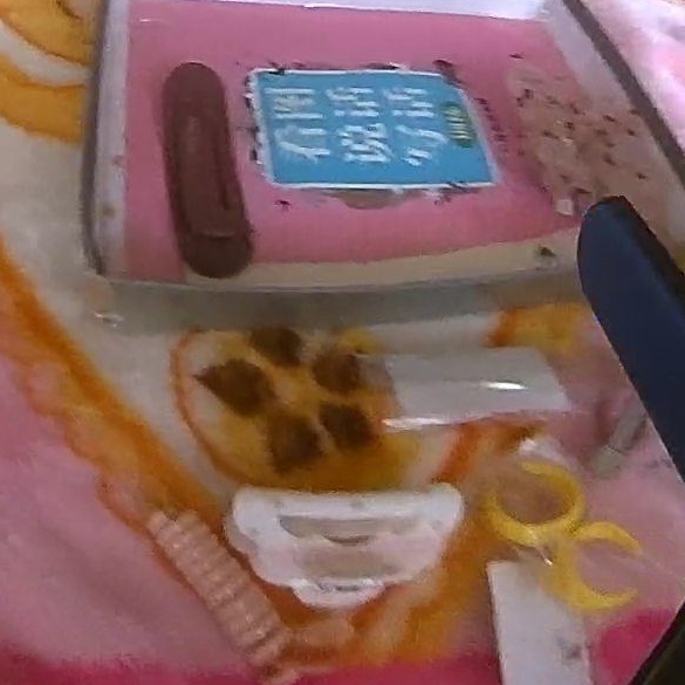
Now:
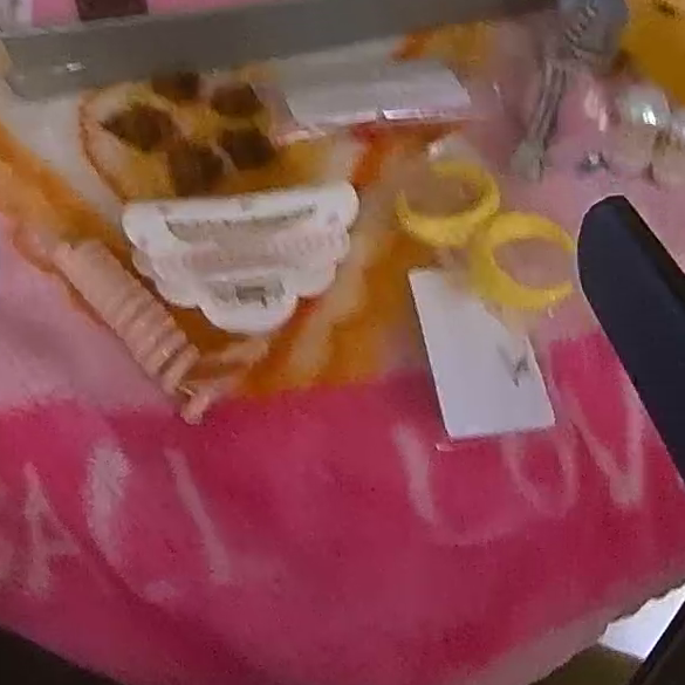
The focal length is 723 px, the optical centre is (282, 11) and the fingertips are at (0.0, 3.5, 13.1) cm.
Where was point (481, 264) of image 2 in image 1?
[560, 568]
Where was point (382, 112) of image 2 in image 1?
[483, 411]
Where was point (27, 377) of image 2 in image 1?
[111, 635]
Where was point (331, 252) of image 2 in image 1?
[428, 550]
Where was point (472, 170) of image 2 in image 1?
[560, 474]
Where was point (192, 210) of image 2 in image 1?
[304, 505]
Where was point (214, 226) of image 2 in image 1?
[325, 523]
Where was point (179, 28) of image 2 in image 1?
[291, 296]
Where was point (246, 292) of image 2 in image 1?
[344, 585]
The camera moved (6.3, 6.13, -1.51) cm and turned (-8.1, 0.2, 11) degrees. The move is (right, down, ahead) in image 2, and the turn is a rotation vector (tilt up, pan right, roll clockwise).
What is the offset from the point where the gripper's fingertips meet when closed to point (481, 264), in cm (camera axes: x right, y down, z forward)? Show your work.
Match in image 1: (560, 568)
Lens distortion: too large to triangulate
Depth: about 21.6 cm
Right of the camera: about 6.4 cm
Down from the camera: about 8.1 cm
From the fingertips = (right, down, depth) - fingertips = (6.4, 8.1, 21.6) - (0.0, 3.5, 13.1) = (6.4, 4.6, 8.5) cm
Between the fingers? no
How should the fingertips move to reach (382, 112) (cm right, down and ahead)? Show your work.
Match in image 1: (483, 411)
Lens distortion: too large to triangulate
Depth: about 26.5 cm
Right of the camera = (x - centre x) * depth / focal length = (382 - 282) * 26.5 / 723 = 3.7 cm
Down from the camera = (y - centre y) * depth / focal length = (112 - 11) * 26.5 / 723 = 3.7 cm
From the fingertips = (right, down, depth) - fingertips = (3.7, 3.7, 26.5) - (0.0, 3.5, 13.1) = (3.7, 0.2, 13.4) cm
Between the fingers? no
